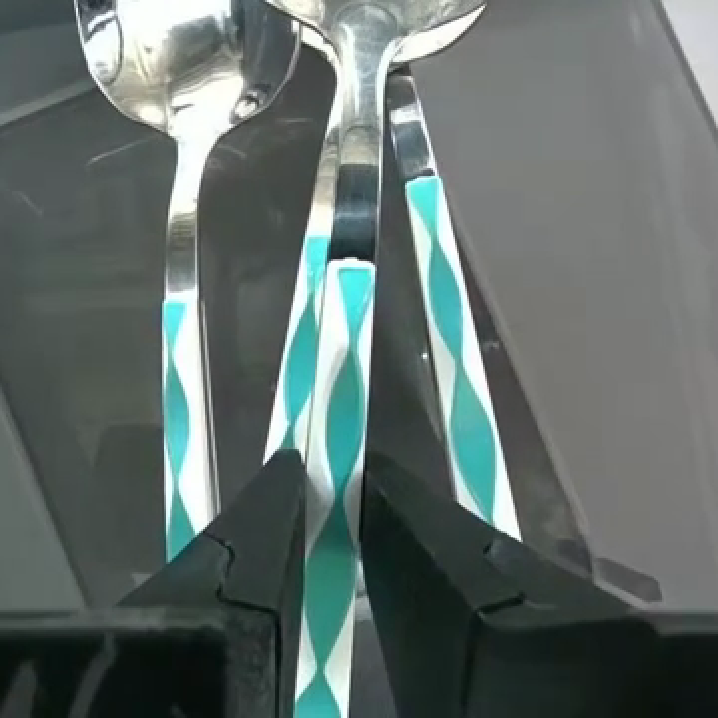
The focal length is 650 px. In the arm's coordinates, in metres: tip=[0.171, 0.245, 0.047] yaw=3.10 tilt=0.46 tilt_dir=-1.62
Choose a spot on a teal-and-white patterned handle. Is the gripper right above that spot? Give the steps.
Teal-and-white patterned handle: at (332, 379)
Where the gripper would land: (332, 477)
Gap right in the picture ~ -0.001 m
Gap up in the picture ~ 0.016 m
Picture right, in the arm's axes = (cos(yaw), sin(yaw)) = (cos(3.10), sin(3.10)) = (-0.999, 0.042)
Picture up, in the arm's axes = (-sin(yaw), cos(yaw)) = (-0.042, -0.999)
Move = gap right * picture right + gap up * picture up = -0.001 * (-0.999, 0.042) + 0.016 * (-0.042, -0.999) = (0.000, -0.016) m
New position = tip + move = (0.171, 0.245) + (0.000, -0.016) = (0.171, 0.229) m
Length of the move = sqrt(0.000**2 + (-0.016)**2) = 0.016 m
Lined up (within 0.02 m)? 0.016 < 0.02, so yes
